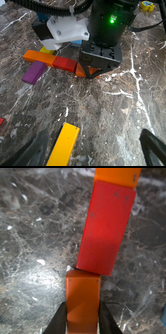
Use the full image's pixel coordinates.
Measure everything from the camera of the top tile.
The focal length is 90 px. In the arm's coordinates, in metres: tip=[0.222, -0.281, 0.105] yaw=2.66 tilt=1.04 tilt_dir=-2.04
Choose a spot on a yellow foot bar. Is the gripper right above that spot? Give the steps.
Yellow foot bar: at (64, 144)
Going straight down, the gripper lands at: (93, 138)
Error right in the image ≈ -0.049 m
Error up in the image ≈ -0.008 m
Image right, in the arm's axes = (cos(yaw), sin(yaw)) = (cos(2.66), sin(2.66)) = (-0.886, 0.463)
Image up, in the arm's axes = (-sin(yaw), cos(yaw)) = (-0.463, -0.886)
Move = error right · image right + error up · image up = -0.049 · (-0.886, 0.463) + (-0.008) · (-0.463, -0.886) = (0.047, -0.016) m
New position = tip + move = (0.222, -0.281) + (0.047, -0.016) = (0.269, -0.297) m
Distance to move = √(0.047² + (-0.016)²) = 0.050 m
Lined up (within 0.02 m)? 0.050 ≥ 0.02, so no
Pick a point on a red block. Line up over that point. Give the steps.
Red block: at (65, 63)
Going straight down, the gripper lands at: (93, 138)
Error right in the image ≈ -0.073 m
Error up in the image ≈ 0.157 m
Image right, in the arm's axes = (cos(yaw), sin(yaw)) = (cos(2.66), sin(2.66)) = (-0.886, 0.463)
Image up, in the arm's axes = (-sin(yaw), cos(yaw)) = (-0.463, -0.886)
Move = error right · image right + error up · image up = -0.073 · (-0.886, 0.463) + 0.157 · (-0.463, -0.886) = (-0.008, -0.173) m
New position = tip + move = (0.222, -0.281) + (-0.008, -0.173) = (0.214, -0.454) m
Distance to move = √((-0.008)² + (-0.173)²) = 0.173 m
Lined up already (within 0.02 m)? 0.173 ≥ 0.02, so no
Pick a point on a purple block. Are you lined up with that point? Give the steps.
Purple block: at (33, 72)
Going straight down, the gripper lands at: (93, 138)
Error right in the image ≈ -0.145 m
Error up in the image ≈ 0.129 m
Image right, in the arm's axes = (cos(yaw), sin(yaw)) = (cos(2.66), sin(2.66)) = (-0.886, 0.463)
Image up, in the arm's axes = (-sin(yaw), cos(yaw)) = (-0.463, -0.886)
Move = error right · image right + error up · image up = -0.145 · (-0.886, 0.463) + 0.129 · (-0.463, -0.886) = (0.069, -0.181) m
New position = tip + move = (0.222, -0.281) + (0.069, -0.181) = (0.291, -0.462) m
Distance to move = √(0.069² + (-0.181)²) = 0.194 m
Lined up (within 0.02 m)? 0.194 ≥ 0.02, so no
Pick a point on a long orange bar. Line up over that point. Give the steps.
Long orange bar: at (39, 56)
Going straight down, the gripper lands at: (93, 138)
Error right in the image ≈ -0.148 m
Error up in the image ≈ 0.180 m
Image right, in the arm's axes = (cos(yaw), sin(yaw)) = (cos(2.66), sin(2.66)) = (-0.886, 0.463)
Image up, in the arm's axes = (-sin(yaw), cos(yaw)) = (-0.463, -0.886)
Move = error right · image right + error up · image up = -0.148 · (-0.886, 0.463) + 0.180 · (-0.463, -0.886) = (0.048, -0.228) m
New position = tip + move = (0.222, -0.281) + (0.048, -0.228) = (0.270, -0.509) m
Distance to move = √(0.048² + (-0.228)²) = 0.233 m
Lined up already (within 0.02 m)? 0.233 ≥ 0.02, so no
